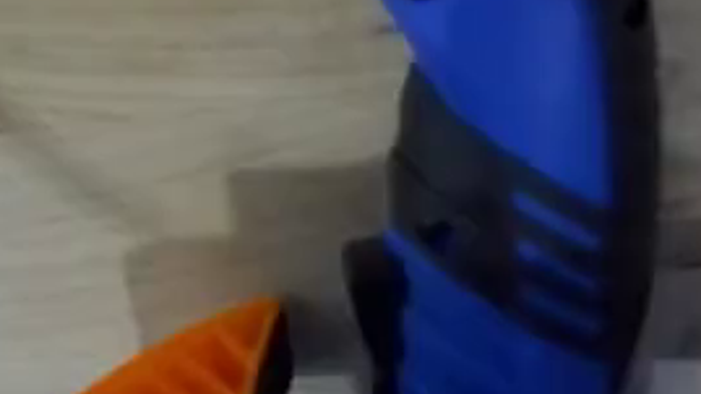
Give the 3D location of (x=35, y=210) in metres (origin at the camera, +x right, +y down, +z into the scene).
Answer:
(-0.061, 0.003, 0.200)

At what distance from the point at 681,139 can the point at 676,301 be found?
3.7cm

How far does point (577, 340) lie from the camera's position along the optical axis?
158 mm

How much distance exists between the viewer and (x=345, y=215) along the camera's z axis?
0.637 feet

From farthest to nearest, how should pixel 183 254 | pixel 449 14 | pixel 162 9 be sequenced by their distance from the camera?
1. pixel 183 254
2. pixel 162 9
3. pixel 449 14

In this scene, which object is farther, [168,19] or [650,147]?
[168,19]

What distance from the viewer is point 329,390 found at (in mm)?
213

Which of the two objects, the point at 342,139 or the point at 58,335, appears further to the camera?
the point at 58,335

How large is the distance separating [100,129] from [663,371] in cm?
12.7

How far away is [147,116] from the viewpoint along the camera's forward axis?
0.622ft

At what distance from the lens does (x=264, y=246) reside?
0.20 m

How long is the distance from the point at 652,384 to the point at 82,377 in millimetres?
126

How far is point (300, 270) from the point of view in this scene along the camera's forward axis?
20.1cm

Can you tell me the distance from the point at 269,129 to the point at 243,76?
0.035 ft

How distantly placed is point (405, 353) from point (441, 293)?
0.01 meters

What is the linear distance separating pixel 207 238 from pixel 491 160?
7.3 cm

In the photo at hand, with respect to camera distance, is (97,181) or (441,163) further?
(97,181)

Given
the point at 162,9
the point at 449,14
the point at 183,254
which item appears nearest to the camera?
the point at 449,14

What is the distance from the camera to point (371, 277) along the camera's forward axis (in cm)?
16.9

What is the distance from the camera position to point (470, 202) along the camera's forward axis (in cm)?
15.2

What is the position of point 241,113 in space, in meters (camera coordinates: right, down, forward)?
(-0.020, -0.015, 0.187)

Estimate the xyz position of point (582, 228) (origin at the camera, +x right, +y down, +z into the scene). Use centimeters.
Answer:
(3.7, 0.5, 15.0)

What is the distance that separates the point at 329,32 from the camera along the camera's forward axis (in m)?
0.18
